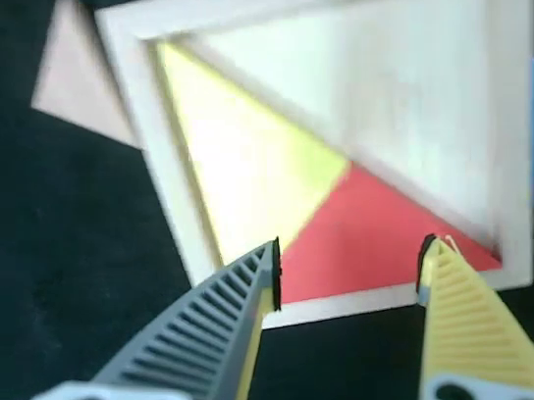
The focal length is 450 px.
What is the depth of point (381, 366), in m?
0.184
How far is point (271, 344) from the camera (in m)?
0.178
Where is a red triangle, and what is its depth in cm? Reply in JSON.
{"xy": [358, 245], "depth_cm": 15.7}
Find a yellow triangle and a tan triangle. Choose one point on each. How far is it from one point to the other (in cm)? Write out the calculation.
Yellow triangle: at (267, 175), depth ≈ 14.9 cm
Tan triangle: at (75, 88), depth ≈ 13.6 cm
Difference across the image ≈ 6.3 cm
Depth difference = 14.9 − 13.6 = 1.3 cm
Distance = √(difference across the image² + depth difference²) = √(6.3² + 1.3²) = 6.4 cm
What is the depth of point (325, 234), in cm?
15.6
